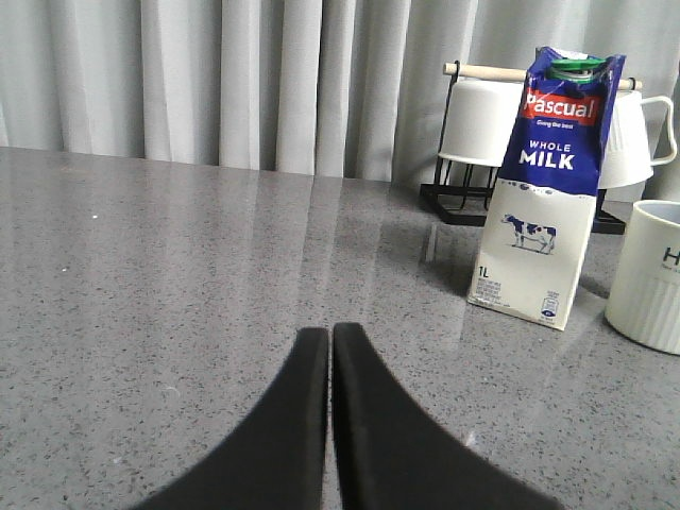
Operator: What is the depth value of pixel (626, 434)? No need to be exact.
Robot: roughly 297 mm
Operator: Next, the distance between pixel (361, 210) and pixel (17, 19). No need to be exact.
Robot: roughly 528 mm
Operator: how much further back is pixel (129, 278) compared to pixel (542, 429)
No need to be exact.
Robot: roughly 115 mm
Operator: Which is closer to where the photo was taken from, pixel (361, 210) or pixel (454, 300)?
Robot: pixel (454, 300)
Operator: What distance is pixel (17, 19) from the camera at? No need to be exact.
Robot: roughly 700 mm
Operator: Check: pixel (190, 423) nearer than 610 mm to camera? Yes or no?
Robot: yes
